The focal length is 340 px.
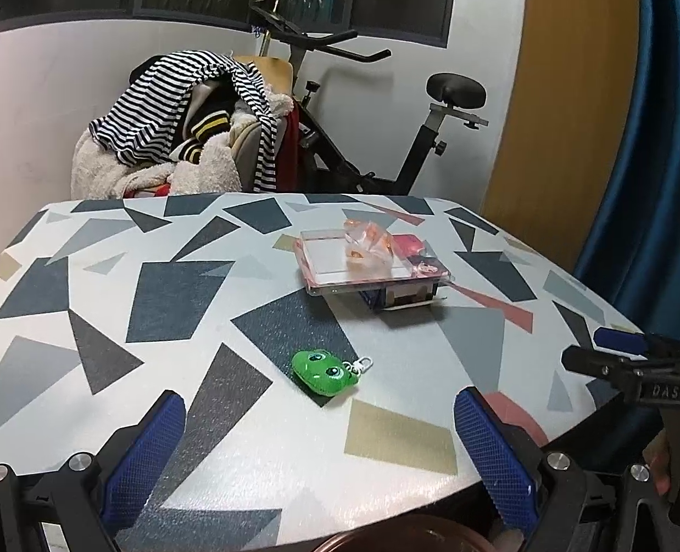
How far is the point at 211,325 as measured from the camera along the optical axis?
0.977 ft

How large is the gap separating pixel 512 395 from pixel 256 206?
488 millimetres

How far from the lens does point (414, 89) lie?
122.4 centimetres

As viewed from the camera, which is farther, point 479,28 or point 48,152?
point 479,28

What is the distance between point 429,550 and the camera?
0.315 m

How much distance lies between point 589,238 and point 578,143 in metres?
0.230

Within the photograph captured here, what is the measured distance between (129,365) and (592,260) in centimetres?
91.1

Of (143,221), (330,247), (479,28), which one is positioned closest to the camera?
(330,247)

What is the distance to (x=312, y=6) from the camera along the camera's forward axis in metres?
1.404

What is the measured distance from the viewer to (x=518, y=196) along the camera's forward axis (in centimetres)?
73.2

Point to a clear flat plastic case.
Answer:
(327, 263)

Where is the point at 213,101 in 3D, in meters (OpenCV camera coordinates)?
(-0.327, -0.474, 0.773)

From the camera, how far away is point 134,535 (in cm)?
12.7

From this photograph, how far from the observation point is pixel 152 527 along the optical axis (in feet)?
0.445

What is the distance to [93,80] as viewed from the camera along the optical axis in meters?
0.730

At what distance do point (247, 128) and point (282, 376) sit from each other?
65.7 centimetres

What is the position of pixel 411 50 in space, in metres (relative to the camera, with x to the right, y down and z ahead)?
(0.310, -0.934, 1.153)

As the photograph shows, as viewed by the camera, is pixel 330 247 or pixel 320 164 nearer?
pixel 330 247

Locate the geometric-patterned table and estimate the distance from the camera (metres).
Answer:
(188,325), 0.292 metres
